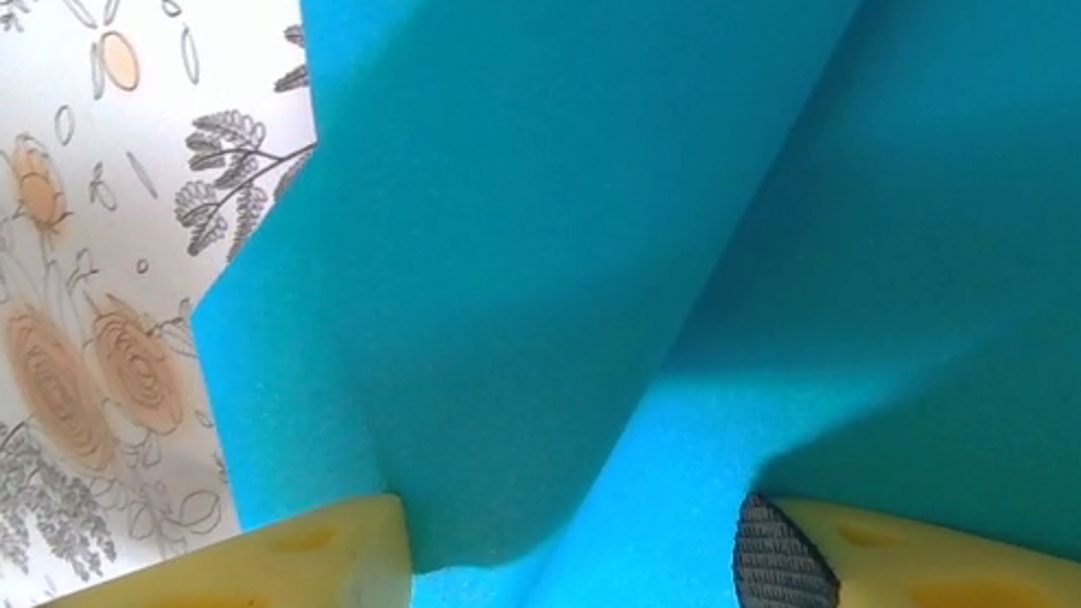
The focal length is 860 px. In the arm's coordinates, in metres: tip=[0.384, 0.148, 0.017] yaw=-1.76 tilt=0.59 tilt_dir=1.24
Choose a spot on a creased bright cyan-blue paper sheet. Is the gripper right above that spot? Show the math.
Creased bright cyan-blue paper sheet: at (981, 296)
Where the gripper would land: (631, 484)
Offset right in the picture ≈ 0.033 m
Offset up in the picture ≈ 0.034 m
Picture right, in the arm's axes = (cos(yaw), sin(yaw)) = (cos(-1.76), sin(-1.76)) = (-0.188, -0.982)
Picture up, in the arm's axes = (-sin(yaw), cos(yaw)) = (0.982, -0.188)
Move = offset right × picture right + offset up × picture up = 0.033 × (-0.188, -0.982) + 0.034 × (0.982, -0.188) = (0.027, -0.039) m
New position = tip + move = (0.384, 0.148) + (0.027, -0.039) = (0.411, 0.109) m
Length of the move = √(0.027² + (-0.039)²) = 0.047 m
Lined up (within 0.02 m)? 0.047 ≥ 0.02, so no
